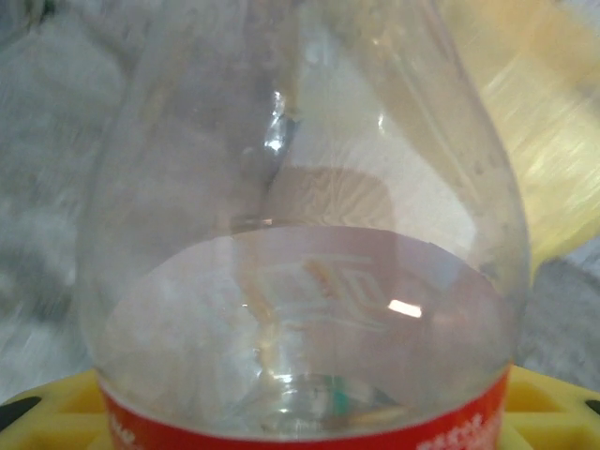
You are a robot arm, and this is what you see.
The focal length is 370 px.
[INFO] which farther the surface at (x=62, y=22) vs the surface at (x=186, y=231): The surface at (x=62, y=22).
[INFO] the surface at (x=95, y=405) / the surface at (x=495, y=406) distance: 3 inches.
[INFO] the surface at (x=95, y=405) depth estimate: 3 inches.
[INFO] distance from camera to the surface at (x=67, y=87): 16 inches.
